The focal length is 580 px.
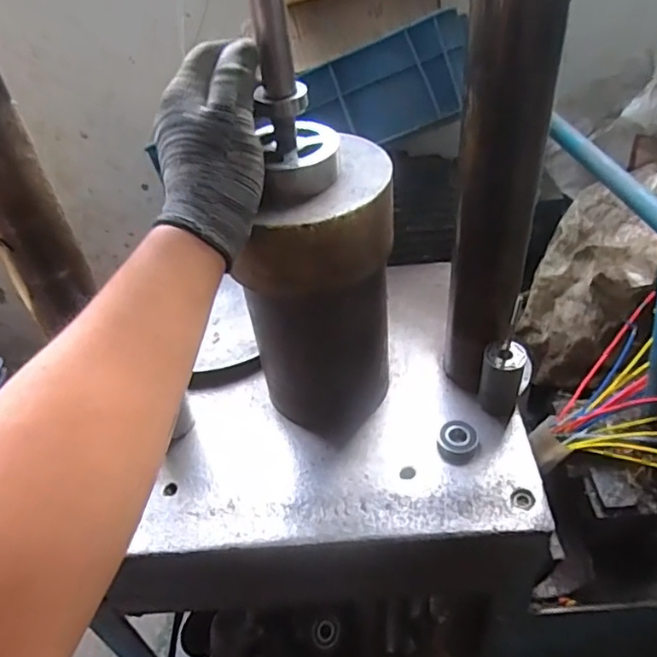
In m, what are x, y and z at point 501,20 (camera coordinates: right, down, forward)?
(0.112, -0.200, 0.375)

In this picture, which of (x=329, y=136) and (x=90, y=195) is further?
(x=90, y=195)

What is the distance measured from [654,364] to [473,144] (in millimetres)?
308

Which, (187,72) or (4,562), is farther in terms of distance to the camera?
(187,72)

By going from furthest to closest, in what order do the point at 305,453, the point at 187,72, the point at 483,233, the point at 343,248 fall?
1. the point at 305,453
2. the point at 483,233
3. the point at 343,248
4. the point at 187,72

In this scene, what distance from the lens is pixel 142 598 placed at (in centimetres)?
57.2

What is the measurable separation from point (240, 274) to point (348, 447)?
0.213 metres

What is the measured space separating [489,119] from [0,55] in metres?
0.752

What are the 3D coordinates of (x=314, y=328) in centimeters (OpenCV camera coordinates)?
(-1.2, 0.0, 49.5)

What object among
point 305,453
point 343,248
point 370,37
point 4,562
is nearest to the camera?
point 4,562

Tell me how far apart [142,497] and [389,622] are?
0.609 metres

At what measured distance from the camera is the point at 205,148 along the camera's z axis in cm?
36.0

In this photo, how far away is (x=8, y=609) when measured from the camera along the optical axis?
235 mm

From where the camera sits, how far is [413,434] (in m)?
0.574

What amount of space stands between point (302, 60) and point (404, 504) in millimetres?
545

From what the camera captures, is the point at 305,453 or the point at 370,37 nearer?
the point at 305,453

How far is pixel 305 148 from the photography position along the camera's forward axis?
443 millimetres

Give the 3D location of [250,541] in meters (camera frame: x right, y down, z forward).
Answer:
(-0.068, 0.186, 0.506)

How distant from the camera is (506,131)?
42.0 centimetres

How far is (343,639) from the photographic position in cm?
75.2

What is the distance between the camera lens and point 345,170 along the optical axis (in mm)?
460

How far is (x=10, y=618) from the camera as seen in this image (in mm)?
235

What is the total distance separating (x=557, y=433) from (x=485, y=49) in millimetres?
425
